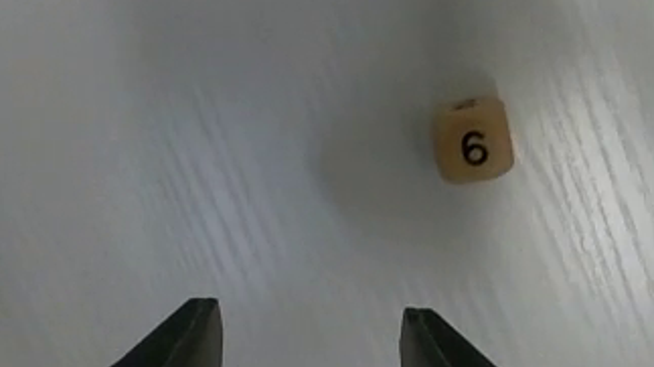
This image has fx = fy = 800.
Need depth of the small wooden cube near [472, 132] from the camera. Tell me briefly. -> Relative to the camera, the small wooden cube near [472, 132] sits at a depth of 0.164m.
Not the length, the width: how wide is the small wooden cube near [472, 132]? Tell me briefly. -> Edge to edge, the small wooden cube near [472, 132] spans 0.015m.
